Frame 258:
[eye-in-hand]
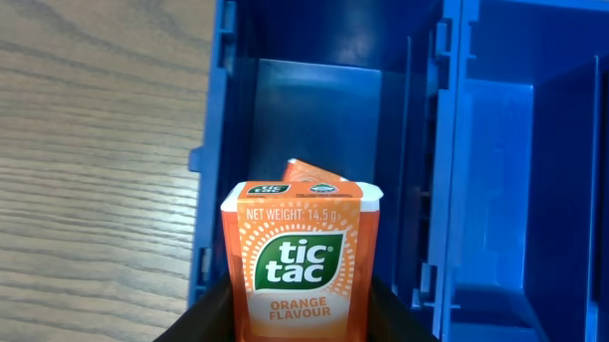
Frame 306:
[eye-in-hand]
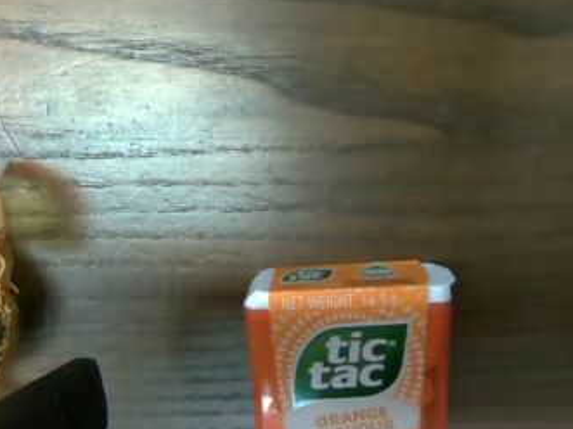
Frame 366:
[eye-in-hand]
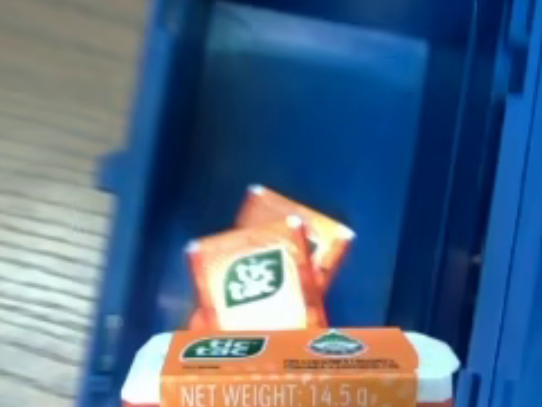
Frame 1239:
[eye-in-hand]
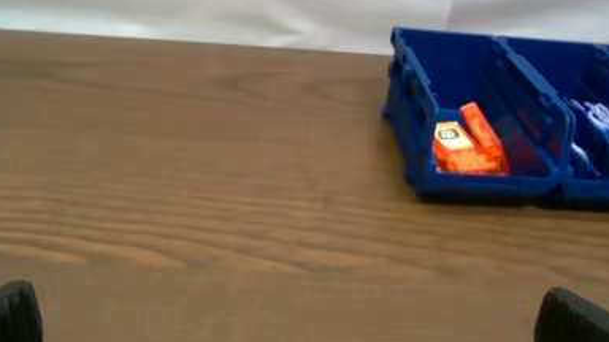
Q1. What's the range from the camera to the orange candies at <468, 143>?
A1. 41.5 cm

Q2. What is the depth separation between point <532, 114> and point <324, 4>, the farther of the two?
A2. 17.9 cm

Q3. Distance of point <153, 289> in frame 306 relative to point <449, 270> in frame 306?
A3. 6.3 cm

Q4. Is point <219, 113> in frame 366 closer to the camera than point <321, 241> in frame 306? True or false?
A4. false

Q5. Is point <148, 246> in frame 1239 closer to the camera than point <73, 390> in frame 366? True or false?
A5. false

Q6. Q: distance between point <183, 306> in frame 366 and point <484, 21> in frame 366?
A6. 13.2 cm

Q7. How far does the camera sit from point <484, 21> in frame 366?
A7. 21.8 cm

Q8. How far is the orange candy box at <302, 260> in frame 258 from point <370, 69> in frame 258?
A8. 17.0 cm

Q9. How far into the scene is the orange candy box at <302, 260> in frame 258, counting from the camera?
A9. 7.6 cm

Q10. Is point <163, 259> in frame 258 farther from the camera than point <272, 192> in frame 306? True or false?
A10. true

